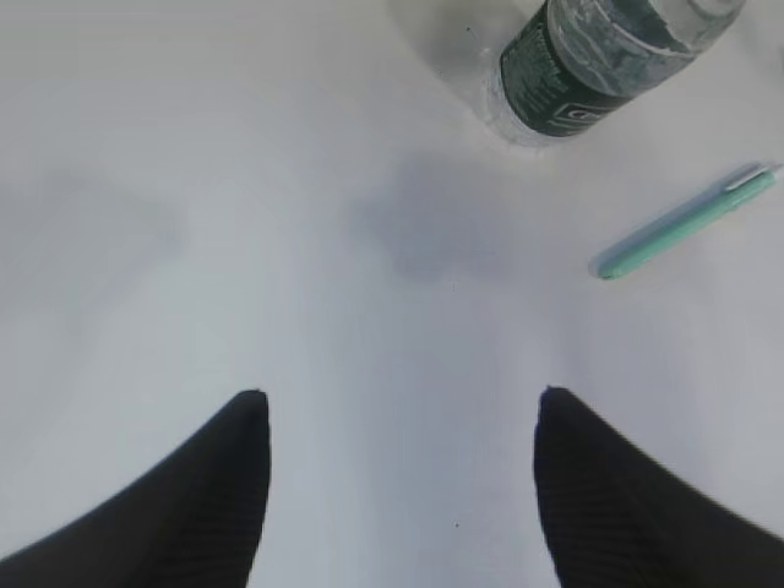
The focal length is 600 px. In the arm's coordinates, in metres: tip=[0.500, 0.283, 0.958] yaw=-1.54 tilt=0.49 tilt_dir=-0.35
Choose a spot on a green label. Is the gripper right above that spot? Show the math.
Green label: pixel (551, 101)
Spot straight below the gripper: (326, 367)
Gap right in the image ≈ 0.093 m
Gap up in the image ≈ 0.122 m
Image right, in the arm's axes = (cos(yaw), sin(yaw)) = (cos(-1.54), sin(-1.54)) = (0.031, -1.000)
Image up, in the arm's axes = (-sin(yaw), cos(yaw)) = (1.000, 0.031)
Move = gap right * image right + gap up * image up = 0.093 * (0.031, -1.000) + 0.122 * (1.000, 0.031) = (0.125, -0.089) m
Goal = tip + move = (0.500, 0.283) + (0.125, -0.089) = (0.625, 0.194) m
Distance to move = sqrt(0.125^2 + (-0.089)^2) = 0.153 m
Lined up (within 0.02 m)? 0.153 >= 0.02, so no
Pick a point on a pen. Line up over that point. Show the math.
Pen: pixel (739, 192)
Spot straight below the gripper: (326, 367)
Gap right in the image ≈ 0.228 m
Gap up in the image ≈ 0.099 m
Image right, in the arm's axes = (cos(yaw), sin(yaw)) = (cos(-1.54), sin(-1.54)) = (0.031, -1.000)
Image up, in the arm's axes = (-sin(yaw), cos(yaw)) = (1.000, 0.031)
Move = gap right * image right + gap up * image up = 0.228 * (0.031, -1.000) + 0.099 * (1.000, 0.031) = (0.106, -0.225) m
Goal = tip + move = (0.500, 0.283) + (0.106, -0.225) = (0.606, 0.058) m
Distance to move = sqrt(0.106^2 + (-0.225)^2) = 0.249 m
Lined up to begin with (within 0.02 m)? 0.249 >= 0.02, so no
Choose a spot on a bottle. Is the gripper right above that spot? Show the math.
Bottle: pixel (586, 55)
Spot straight below the gripper: (326, 367)
Gap right in the image ≈ 0.092 m
Gap up in the image ≈ 0.128 m
Image right, in the arm's axes = (cos(yaw), sin(yaw)) = (cos(-1.54), sin(-1.54)) = (0.031, -1.000)
Image up, in the arm's axes = (-sin(yaw), cos(yaw)) = (1.000, 0.031)
Move = gap right * image right + gap up * image up = 0.092 * (0.031, -1.000) + 0.128 * (1.000, 0.031) = (0.131, -0.088) m
Goal = tip + move = (0.500, 0.283) + (0.131, -0.088) = (0.631, 0.195) m
Distance to move = sqrt(0.131^2 + (-0.088)^2) = 0.158 m
Lined up (within 0.02 m)? 0.158 >= 0.02, so no
